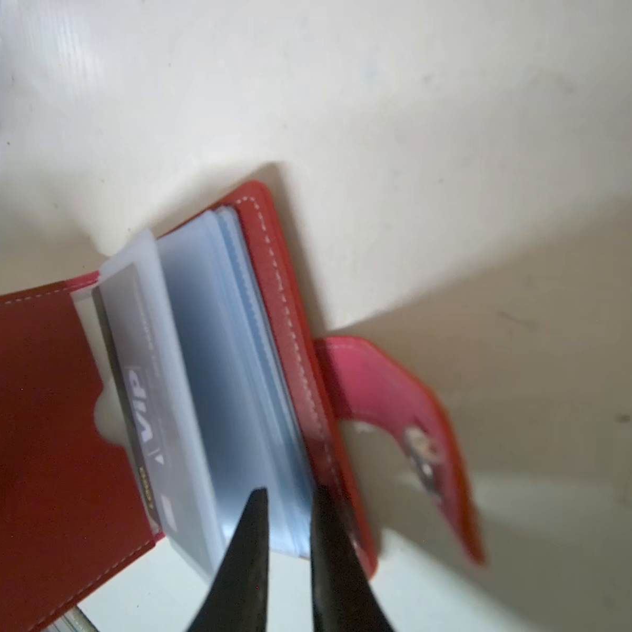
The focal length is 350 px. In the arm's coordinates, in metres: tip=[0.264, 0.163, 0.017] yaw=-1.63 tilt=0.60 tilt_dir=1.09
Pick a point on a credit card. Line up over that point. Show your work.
Credit card: at (137, 404)
Going straight down, the gripper lands at: (289, 507)
Offset right in the image: about -0.067 m
Offset up in the image: about 0.009 m
Image right, in the arm's axes = (cos(yaw), sin(yaw)) = (cos(-1.63), sin(-1.63)) = (-0.059, -0.998)
Image up, in the arm's axes = (-sin(yaw), cos(yaw)) = (0.998, -0.059)
Move = offset right * image right + offset up * image up = -0.067 * (-0.059, -0.998) + 0.009 * (0.998, -0.059) = (0.013, 0.066) m
New position = tip + move = (0.264, 0.163) + (0.013, 0.066) = (0.277, 0.229) m
Length of the move = sqrt(0.013^2 + 0.066^2) = 0.067 m
Lined up to begin with (within 0.02 m)? 0.067 >= 0.02, so no
